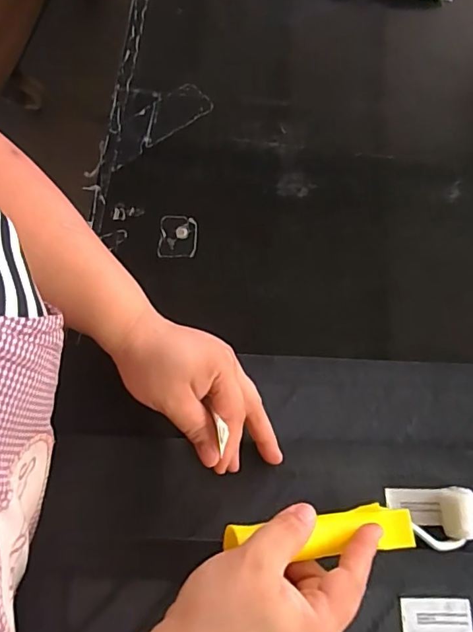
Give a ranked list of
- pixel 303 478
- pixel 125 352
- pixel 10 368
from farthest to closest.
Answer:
pixel 303 478 → pixel 125 352 → pixel 10 368

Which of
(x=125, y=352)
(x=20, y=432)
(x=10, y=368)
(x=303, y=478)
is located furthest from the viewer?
(x=303, y=478)

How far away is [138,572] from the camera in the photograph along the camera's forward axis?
1.285 ft

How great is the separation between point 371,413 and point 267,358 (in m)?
0.10

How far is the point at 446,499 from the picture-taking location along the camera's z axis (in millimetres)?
417

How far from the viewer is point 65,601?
1.239 feet

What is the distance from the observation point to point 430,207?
480 millimetres

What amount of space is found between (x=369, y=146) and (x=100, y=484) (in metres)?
0.41

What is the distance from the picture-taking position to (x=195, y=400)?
0.37 meters

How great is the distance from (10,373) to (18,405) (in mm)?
25

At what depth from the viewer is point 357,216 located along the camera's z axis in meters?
0.47

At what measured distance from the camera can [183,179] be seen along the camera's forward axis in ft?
1.55

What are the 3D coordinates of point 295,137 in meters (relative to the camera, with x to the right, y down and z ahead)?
(0.061, -0.194, 0.491)

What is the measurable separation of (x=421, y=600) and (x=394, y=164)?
37.5cm

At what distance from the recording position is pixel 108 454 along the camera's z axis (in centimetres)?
41.4

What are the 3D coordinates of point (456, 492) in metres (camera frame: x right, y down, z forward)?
(0.169, 0.129, 0.418)

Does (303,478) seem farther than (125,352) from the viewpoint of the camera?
Yes

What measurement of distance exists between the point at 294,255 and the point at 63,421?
0.25 metres

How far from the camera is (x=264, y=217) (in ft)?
1.56

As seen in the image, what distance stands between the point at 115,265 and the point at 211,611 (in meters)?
0.24

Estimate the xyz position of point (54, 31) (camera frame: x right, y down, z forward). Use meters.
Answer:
(-0.533, -0.836, 1.250)

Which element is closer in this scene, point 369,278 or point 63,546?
point 63,546
